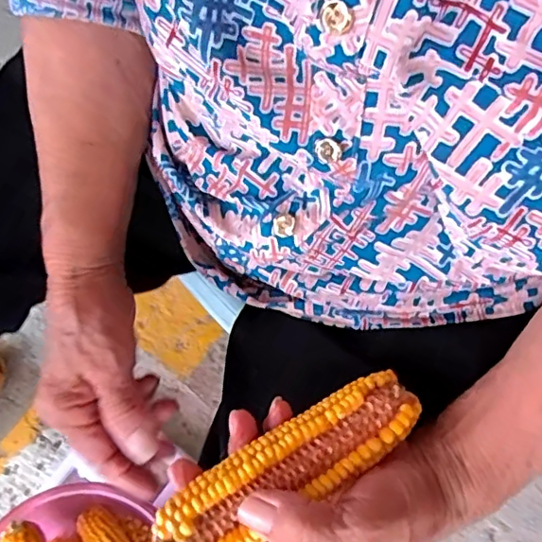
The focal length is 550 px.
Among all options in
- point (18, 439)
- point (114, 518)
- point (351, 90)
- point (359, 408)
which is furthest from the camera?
point (18, 439)

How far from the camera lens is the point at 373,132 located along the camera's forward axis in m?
0.240

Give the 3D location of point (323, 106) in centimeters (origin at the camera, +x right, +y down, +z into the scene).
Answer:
(2.3, -7.1, 24.0)

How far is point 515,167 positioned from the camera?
8.35 inches

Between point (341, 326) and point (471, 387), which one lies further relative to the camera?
point (341, 326)

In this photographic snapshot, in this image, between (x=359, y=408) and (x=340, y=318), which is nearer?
(x=359, y=408)

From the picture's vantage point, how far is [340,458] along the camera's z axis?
279 millimetres

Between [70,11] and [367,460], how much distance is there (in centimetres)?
28.7

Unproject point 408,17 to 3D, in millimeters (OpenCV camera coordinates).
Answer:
(47, -86, 187)

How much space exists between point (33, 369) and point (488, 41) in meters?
0.783

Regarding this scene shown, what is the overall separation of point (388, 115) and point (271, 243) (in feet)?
0.304

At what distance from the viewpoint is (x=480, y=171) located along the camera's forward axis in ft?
0.717

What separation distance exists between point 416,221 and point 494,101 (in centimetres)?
8.6

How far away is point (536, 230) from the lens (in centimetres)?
22.6

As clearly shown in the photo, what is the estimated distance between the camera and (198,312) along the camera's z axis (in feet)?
2.693

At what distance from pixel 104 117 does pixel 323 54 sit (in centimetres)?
16.9

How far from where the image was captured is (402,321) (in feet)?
1.091

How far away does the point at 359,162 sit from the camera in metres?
0.250

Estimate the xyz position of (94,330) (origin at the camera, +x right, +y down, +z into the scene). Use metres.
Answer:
(-0.099, 0.034, 0.312)

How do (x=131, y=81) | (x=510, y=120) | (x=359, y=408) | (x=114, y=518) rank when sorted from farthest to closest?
1. (x=114, y=518)
2. (x=131, y=81)
3. (x=359, y=408)
4. (x=510, y=120)

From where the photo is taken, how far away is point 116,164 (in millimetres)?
341

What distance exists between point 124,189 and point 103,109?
0.049 metres

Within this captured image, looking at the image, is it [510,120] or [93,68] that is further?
[93,68]
